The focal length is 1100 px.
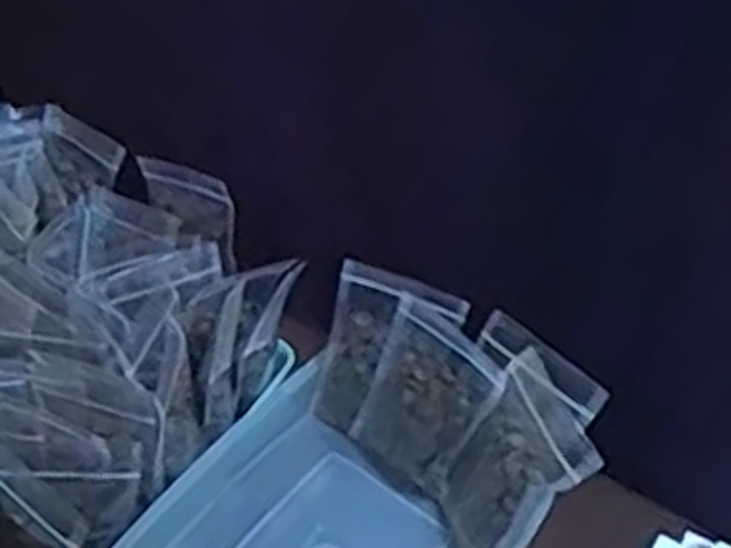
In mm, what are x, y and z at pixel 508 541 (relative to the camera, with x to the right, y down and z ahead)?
(99, 190, 823)

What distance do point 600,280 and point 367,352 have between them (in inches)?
7.76

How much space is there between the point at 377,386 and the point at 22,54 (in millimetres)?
482

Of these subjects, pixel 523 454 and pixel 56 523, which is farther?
pixel 523 454

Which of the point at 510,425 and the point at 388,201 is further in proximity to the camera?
the point at 388,201

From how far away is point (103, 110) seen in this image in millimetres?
1113

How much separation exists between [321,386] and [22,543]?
0.287m

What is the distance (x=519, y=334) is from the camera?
82.0cm

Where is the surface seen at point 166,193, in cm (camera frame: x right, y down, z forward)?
(-16.4, -6.6, 89.4)

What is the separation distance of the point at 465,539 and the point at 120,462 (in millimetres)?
274

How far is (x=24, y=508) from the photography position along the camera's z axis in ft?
2.327

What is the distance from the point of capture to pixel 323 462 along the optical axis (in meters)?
0.900

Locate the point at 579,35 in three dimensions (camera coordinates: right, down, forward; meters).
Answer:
(0.159, -0.179, 0.849)

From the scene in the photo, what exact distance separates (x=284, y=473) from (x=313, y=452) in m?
0.034

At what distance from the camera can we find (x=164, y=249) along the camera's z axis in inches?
34.62

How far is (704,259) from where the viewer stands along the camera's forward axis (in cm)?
89.8

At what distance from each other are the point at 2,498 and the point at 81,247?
0.784 ft

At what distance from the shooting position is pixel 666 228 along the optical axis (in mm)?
898

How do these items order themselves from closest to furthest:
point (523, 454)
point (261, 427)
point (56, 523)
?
point (56, 523) < point (523, 454) < point (261, 427)

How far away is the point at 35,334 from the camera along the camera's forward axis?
0.803 meters

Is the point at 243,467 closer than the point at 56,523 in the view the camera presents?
No

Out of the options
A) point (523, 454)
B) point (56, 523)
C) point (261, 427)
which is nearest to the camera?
point (56, 523)

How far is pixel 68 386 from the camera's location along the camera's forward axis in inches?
29.91
